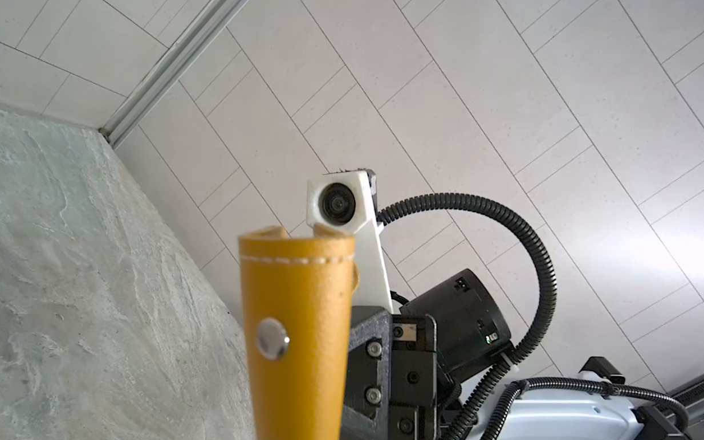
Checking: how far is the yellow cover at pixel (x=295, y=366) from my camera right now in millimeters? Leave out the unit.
64
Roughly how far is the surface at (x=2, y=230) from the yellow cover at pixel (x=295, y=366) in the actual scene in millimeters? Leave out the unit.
496
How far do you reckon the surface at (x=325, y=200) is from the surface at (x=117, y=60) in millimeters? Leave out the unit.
641
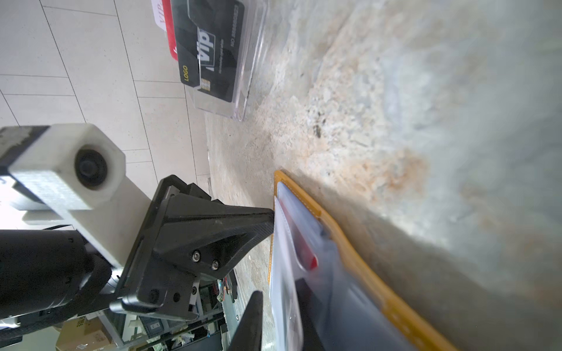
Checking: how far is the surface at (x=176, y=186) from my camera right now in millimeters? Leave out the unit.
180
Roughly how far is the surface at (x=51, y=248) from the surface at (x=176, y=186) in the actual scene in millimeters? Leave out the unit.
94
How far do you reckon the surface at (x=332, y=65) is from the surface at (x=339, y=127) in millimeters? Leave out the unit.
24
